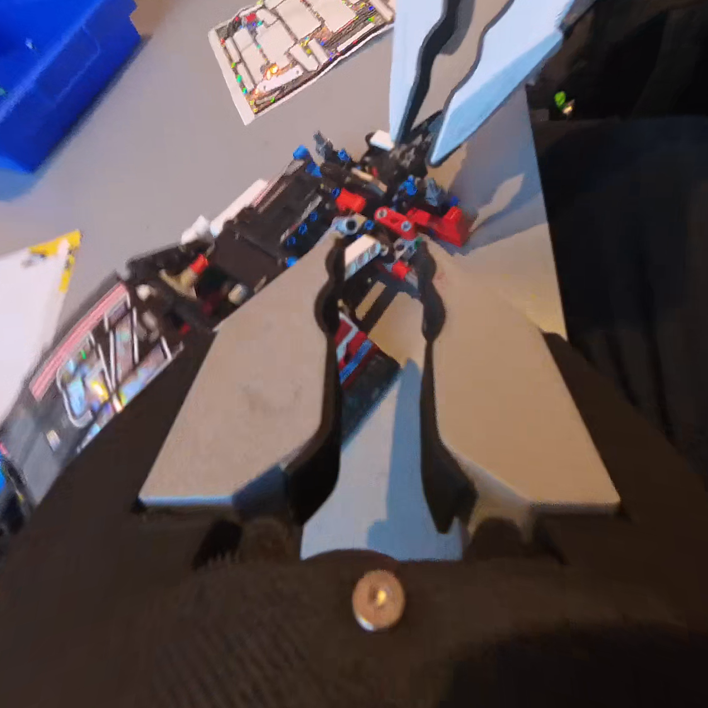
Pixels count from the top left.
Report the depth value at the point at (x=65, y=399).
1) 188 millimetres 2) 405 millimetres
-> 1
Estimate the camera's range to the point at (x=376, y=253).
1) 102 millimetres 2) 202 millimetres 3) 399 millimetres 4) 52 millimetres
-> 2
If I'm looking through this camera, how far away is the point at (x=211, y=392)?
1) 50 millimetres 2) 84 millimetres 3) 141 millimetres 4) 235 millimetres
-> 2
